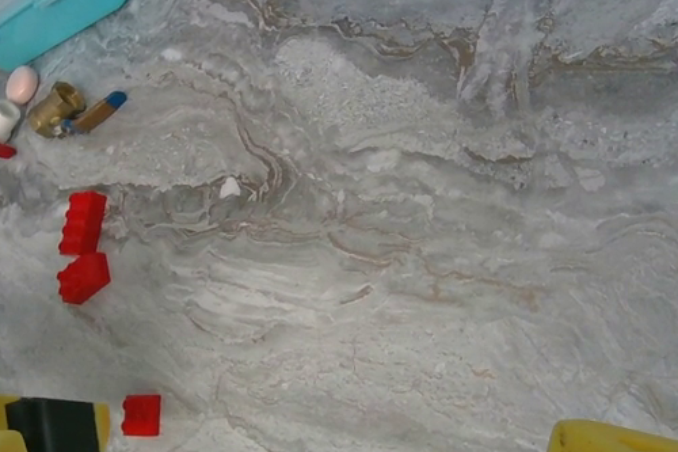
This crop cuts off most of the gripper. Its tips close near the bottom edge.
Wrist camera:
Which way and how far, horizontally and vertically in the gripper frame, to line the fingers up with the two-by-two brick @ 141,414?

11.1 centimetres left and 22.1 centimetres down

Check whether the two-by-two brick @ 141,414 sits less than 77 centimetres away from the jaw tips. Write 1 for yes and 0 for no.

1

